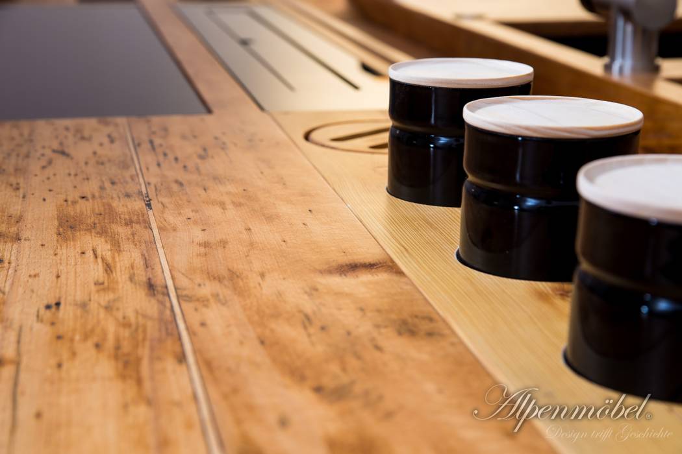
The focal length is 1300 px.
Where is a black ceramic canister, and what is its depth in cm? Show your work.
Position in the image: (533, 179)
Edges: (486, 272), (575, 98)
Size in pixels = √((575 - 486)² + (272 - 98)²) = 195 px
True size ≈ 10.4 cm
Distance from the camera = focal length · true size / size in pixels = 1300 · 10.4 / 195 = 69.3 cm
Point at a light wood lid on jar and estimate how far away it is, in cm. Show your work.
Position in the image: (553, 116)
Edges: (463, 113), (643, 120)
Size in pixels = √((643 - 463)² + (120 - 113)²) = 180 px
True size ≈ 9.7 cm
Distance from the camera = focal length · true size / size in pixels = 1300 · 9.7 / 180 = 70.1 cm
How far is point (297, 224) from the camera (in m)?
0.816
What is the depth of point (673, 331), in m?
0.577
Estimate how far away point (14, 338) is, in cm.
65.2
